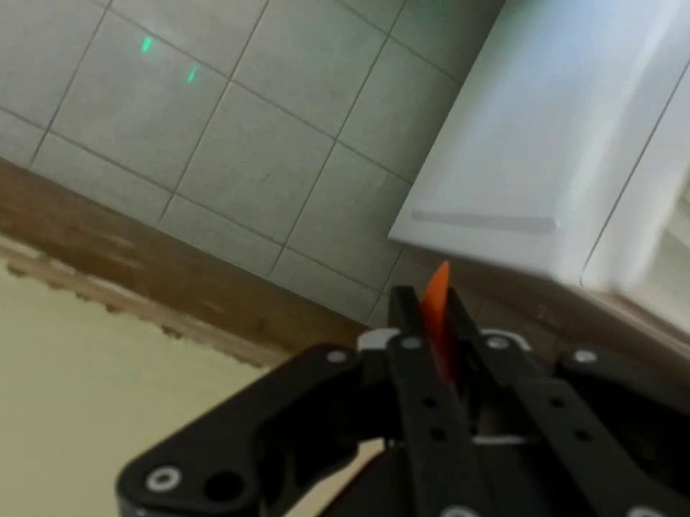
What distance separates point (558,85) from the camera? No need to be exact. Say it as you would aloud.
=> thirty-two centimetres
closer to camera: point (37,114) or point (302,367)?
=> point (302,367)
Which is more close to camera, point (360,106) or point (637,128)?
=> point (637,128)
Let me know the depth of point (245,487). No need to be exact. Say it as you would aloud.
=> nine centimetres
What depth does the camera see point (48,128) at? No need to be exact. Say it as you would aloud.
=> forty-two centimetres
